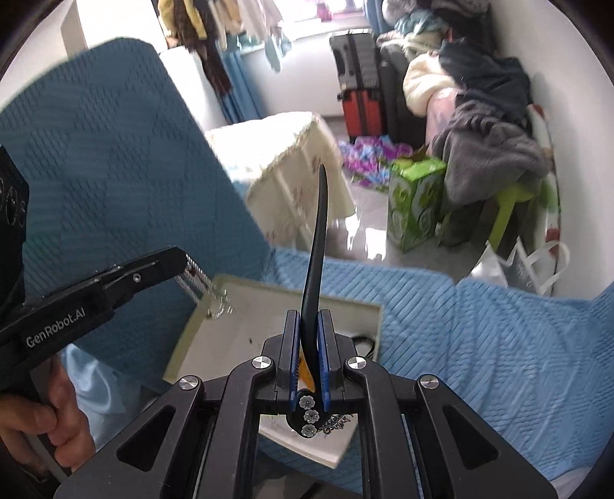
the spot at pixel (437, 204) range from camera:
78.2 centimeters
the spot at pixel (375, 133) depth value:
137.7 centimeters
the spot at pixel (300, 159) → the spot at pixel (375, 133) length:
105.9 centimeters
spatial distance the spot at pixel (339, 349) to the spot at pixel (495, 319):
34.6 centimeters
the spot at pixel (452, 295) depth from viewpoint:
32.7 centimeters
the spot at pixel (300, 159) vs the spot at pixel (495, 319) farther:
the spot at pixel (300, 159)
